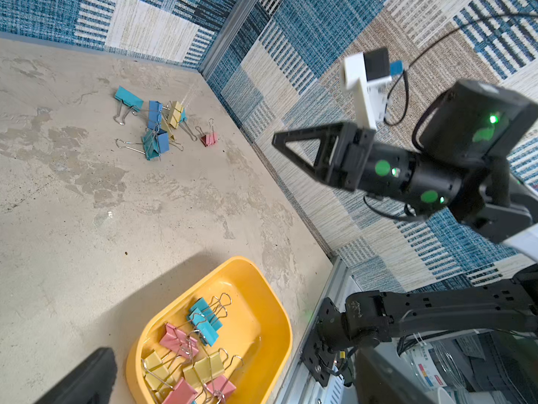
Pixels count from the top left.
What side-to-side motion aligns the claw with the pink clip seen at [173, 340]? For the pink clip seen at [173, 340]: 83 mm left.
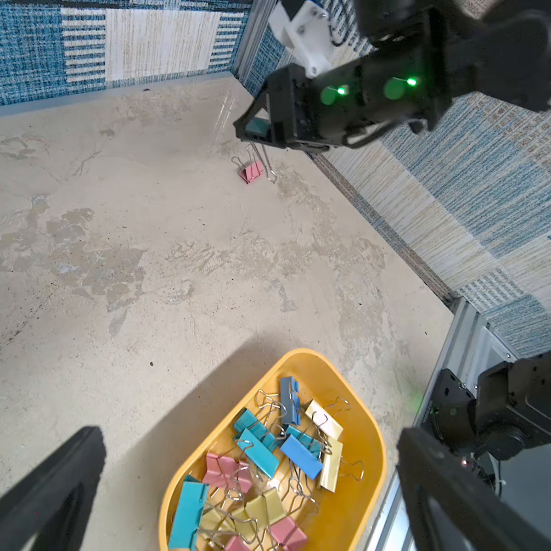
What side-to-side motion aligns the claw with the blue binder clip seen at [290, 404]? For the blue binder clip seen at [290, 404]: 46 mm right.
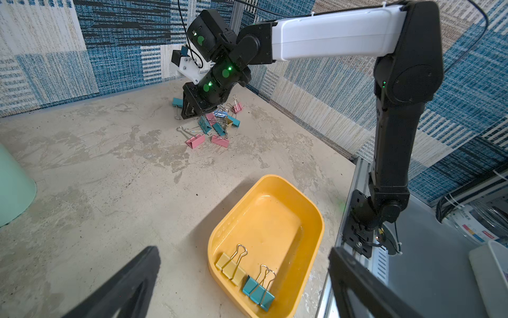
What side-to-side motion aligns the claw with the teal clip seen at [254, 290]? For the teal clip seen at [254, 290]: 16 mm right.
